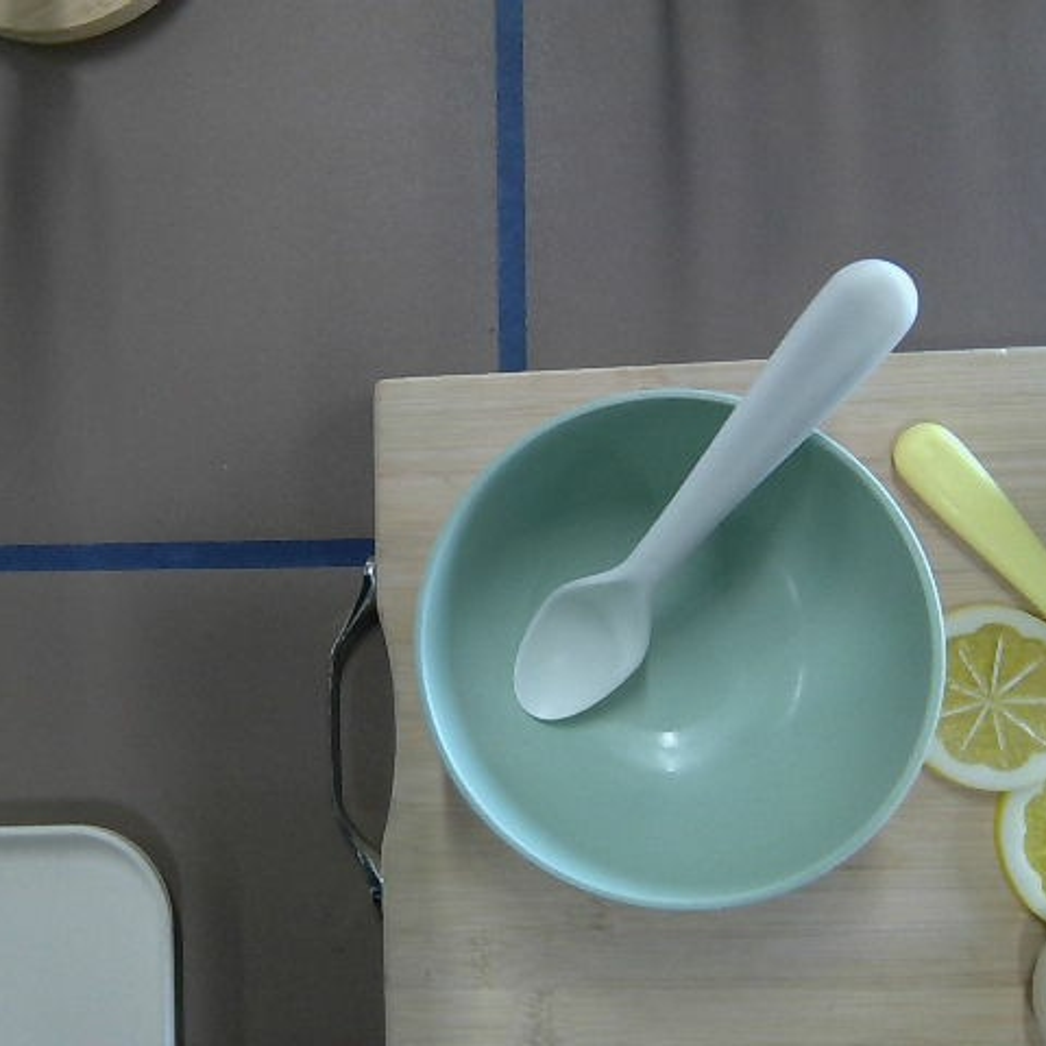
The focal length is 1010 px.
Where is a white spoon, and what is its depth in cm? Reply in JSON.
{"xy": [698, 500], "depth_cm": 26.9}
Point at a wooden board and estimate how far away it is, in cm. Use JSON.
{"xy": [458, 959], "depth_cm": 32.9}
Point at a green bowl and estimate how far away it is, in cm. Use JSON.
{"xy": [783, 718], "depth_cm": 29.4}
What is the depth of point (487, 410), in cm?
34.4
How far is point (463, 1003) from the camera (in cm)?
32.8
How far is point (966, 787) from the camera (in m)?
0.32
